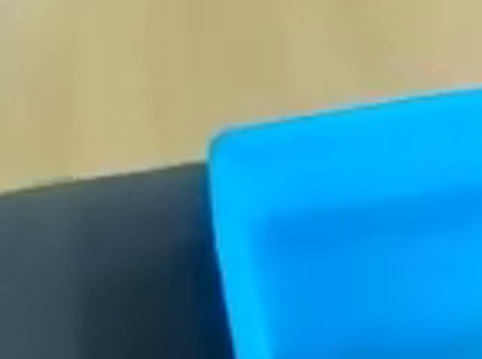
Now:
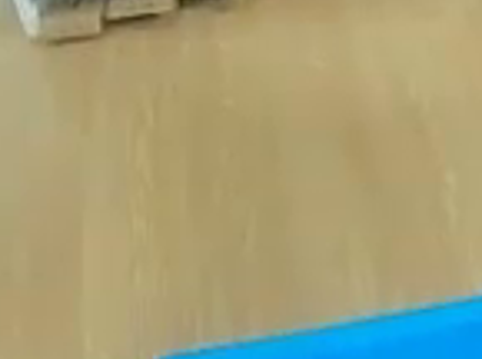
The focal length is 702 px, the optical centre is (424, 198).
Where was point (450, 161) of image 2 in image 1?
[436, 9]
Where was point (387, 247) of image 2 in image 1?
[374, 89]
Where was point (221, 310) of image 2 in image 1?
hidden
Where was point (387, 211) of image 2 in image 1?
[375, 54]
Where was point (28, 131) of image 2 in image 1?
out of view
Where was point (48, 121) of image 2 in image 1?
out of view
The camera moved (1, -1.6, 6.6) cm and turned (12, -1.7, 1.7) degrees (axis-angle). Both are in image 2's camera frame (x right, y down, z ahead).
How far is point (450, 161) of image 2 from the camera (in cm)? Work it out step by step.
Same point in image 1: (436, 9)
Lens distortion: too large to triangulate
Estimated depth: about 134.3 cm
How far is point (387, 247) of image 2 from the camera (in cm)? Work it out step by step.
Same point in image 1: (374, 89)
Lens distortion: small
Without the rotation = (374, 89) rotated by (-12, 1.7, -1.7) degrees = (394, 238)
Shift in y = 238 - 247 = -9 px, too small to triangulate
Estimated depth: about 121.4 cm
